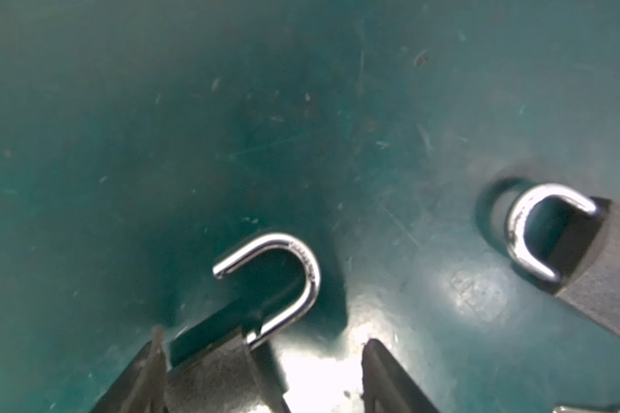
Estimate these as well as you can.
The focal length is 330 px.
Q: How far is it, along the gripper's heading, from the fingertips to the shut dark padlock located at (619, 279)?
A: approximately 1.1 cm
Q: How far does the dark grey padlock located at (224, 407) sit to either side of the jaws?
A: 1.1 cm to the left
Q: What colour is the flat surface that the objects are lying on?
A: The surface is dark green with a bluish tint.
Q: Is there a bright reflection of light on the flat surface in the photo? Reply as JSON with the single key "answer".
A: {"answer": "yes"}
Q: In which lateral direction, left or right, does the shut dark padlock located at (619, 279) sit relative to the gripper?
A: right
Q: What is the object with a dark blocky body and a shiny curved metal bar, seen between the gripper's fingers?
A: It is an open padlock.
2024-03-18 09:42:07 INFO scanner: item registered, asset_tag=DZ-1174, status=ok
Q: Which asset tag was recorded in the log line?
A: DZ-1174
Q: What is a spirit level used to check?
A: A spirit level is used to check whether a surface is perfectly horizontal or vertical.
